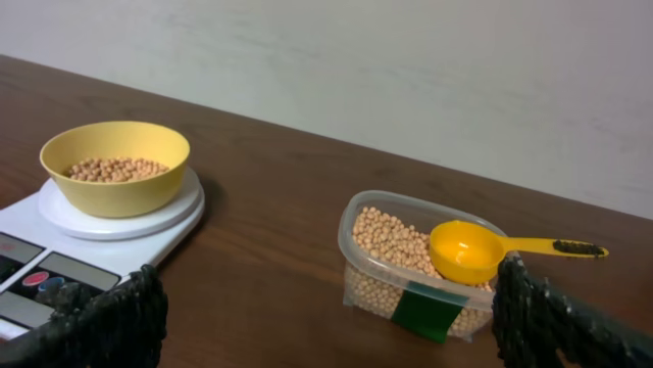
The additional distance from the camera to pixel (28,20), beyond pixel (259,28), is ninety-five millimetres.
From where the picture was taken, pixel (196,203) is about three hundred forty-six millimetres away.
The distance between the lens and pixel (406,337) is two hundred eighty-two millimetres.
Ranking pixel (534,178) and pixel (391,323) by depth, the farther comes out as pixel (534,178).
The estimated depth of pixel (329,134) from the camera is six hundred fifteen millimetres.
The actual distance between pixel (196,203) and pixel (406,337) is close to two hundred forty millimetres.
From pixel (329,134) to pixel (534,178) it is three hundred sixty-five millimetres.
